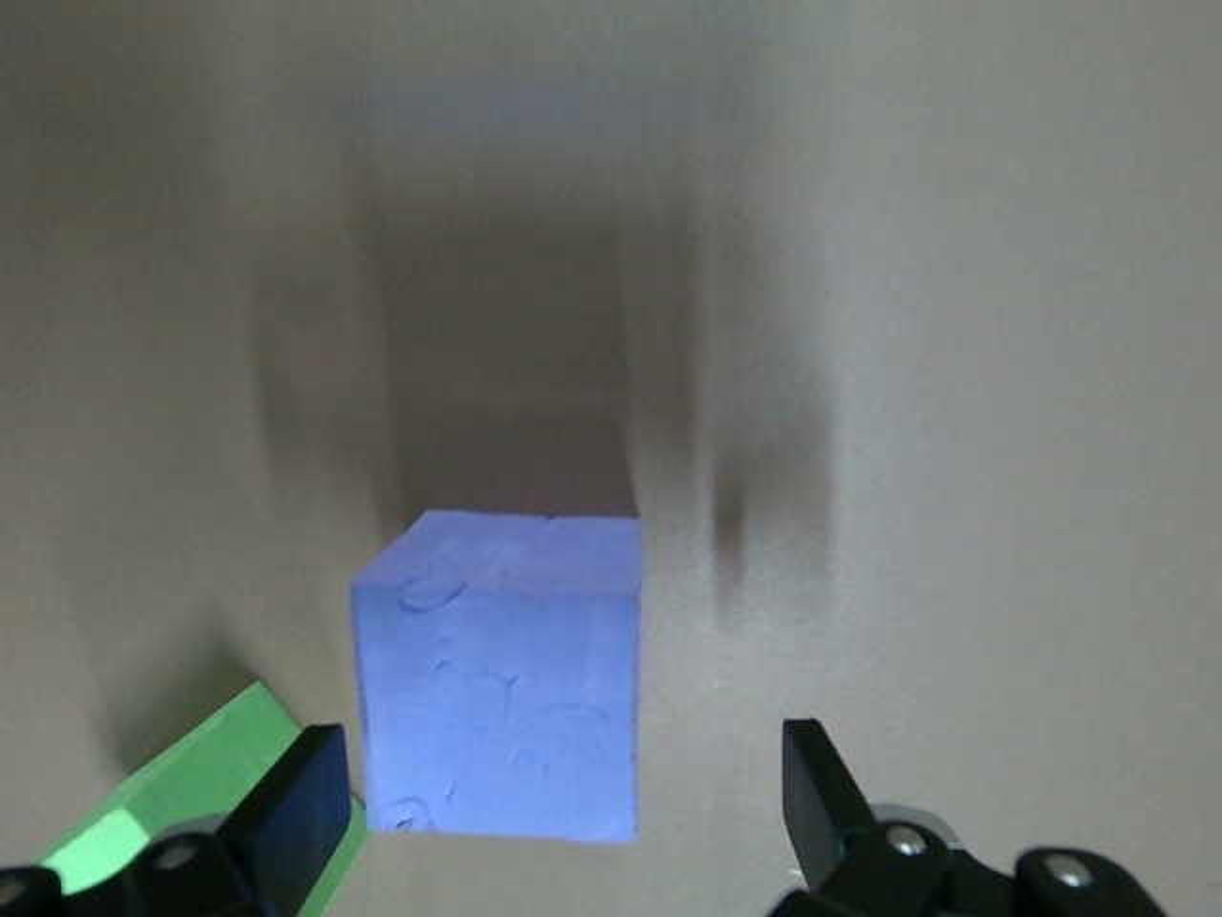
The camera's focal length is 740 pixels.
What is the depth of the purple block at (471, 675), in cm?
15.4
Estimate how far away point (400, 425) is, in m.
0.204
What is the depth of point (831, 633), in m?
0.208
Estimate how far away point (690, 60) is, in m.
0.181
